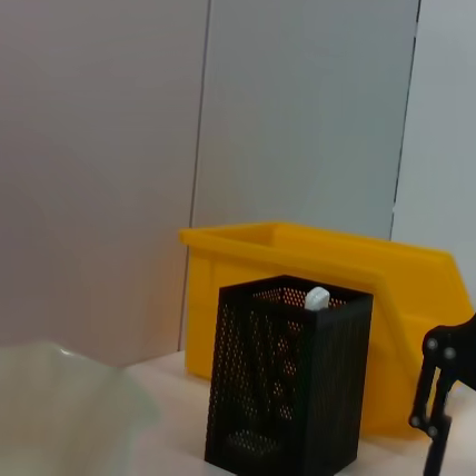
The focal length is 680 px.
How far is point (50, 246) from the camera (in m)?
0.492
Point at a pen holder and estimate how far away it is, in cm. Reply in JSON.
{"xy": [287, 386], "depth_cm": 38.7}
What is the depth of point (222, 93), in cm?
62.1
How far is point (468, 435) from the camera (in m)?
0.506
